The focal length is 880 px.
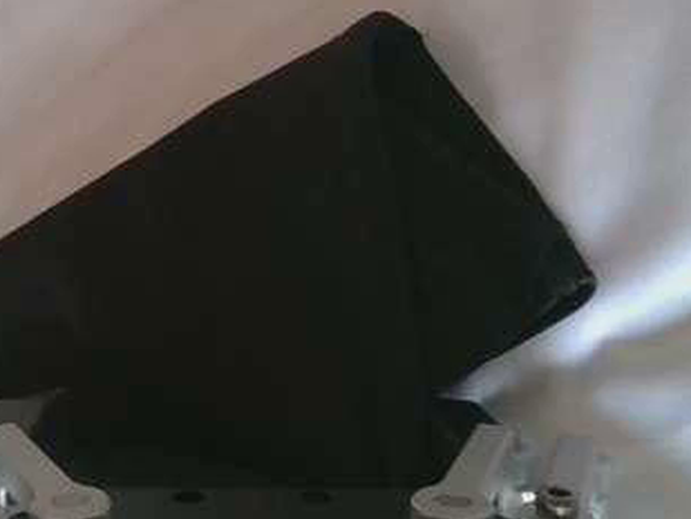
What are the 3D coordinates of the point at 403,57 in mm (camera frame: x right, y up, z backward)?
(16, 57, -251)

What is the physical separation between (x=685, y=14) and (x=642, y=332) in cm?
7.7

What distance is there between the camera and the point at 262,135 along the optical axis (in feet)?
0.839

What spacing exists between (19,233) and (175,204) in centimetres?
6.6

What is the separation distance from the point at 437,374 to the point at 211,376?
0.062 meters

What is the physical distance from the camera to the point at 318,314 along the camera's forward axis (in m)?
0.221

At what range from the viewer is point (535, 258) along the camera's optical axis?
0.202 m

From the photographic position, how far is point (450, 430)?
0.183 metres

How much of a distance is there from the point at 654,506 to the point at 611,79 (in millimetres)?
99

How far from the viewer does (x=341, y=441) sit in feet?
0.672

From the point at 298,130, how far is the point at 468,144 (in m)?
0.048

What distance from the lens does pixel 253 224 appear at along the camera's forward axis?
0.244m

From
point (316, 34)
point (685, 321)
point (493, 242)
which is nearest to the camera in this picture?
point (685, 321)

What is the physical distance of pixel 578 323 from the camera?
0.198 meters

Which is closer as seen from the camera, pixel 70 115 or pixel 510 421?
pixel 510 421

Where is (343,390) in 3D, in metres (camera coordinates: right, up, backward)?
(-0.001, -0.030, -0.209)

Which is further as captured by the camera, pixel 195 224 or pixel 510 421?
pixel 195 224

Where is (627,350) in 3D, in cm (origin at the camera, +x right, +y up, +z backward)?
(5.5, -1.8, -18.9)

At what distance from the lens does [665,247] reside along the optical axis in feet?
0.636

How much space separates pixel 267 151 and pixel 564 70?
0.081 metres

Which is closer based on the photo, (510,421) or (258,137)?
(510,421)

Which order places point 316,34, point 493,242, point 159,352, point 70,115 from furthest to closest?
point 70,115, point 316,34, point 159,352, point 493,242

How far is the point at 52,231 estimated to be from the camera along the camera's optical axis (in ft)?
0.918
